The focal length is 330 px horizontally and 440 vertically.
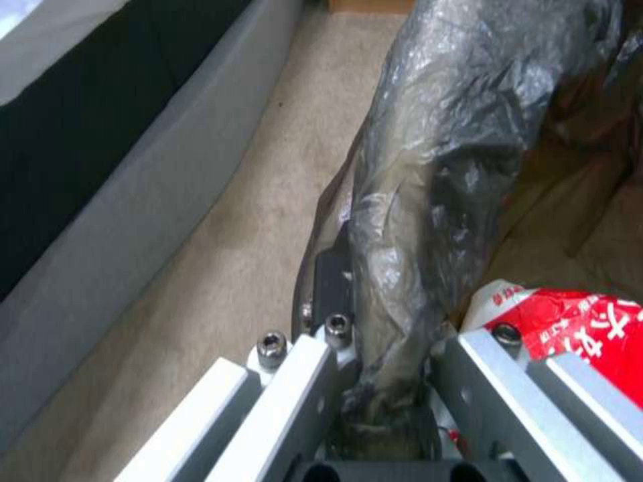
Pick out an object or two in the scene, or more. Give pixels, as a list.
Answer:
- folded dark bag (415, 201)

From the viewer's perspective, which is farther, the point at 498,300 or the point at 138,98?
the point at 138,98

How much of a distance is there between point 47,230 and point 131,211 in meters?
0.12

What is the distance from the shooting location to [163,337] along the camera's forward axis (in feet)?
1.76

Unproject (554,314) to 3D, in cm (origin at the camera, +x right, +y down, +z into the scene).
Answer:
(16.0, 3.7, 22.1)

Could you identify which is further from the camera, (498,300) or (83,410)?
(83,410)

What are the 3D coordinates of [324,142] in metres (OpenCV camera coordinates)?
(0.009, -0.173, 0.751)

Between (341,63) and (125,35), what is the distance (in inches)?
23.92

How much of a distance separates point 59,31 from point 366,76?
2.258 feet

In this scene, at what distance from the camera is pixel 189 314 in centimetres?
55.6

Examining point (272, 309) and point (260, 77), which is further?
point (260, 77)

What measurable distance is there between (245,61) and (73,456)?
600 mm

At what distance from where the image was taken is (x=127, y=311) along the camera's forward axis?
1.870ft

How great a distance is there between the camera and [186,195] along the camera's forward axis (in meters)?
0.60

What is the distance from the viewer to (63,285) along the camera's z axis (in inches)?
17.52

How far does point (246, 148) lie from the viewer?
2.479 feet

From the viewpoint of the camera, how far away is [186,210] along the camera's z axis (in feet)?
2.02

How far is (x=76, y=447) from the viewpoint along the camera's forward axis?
0.46 meters
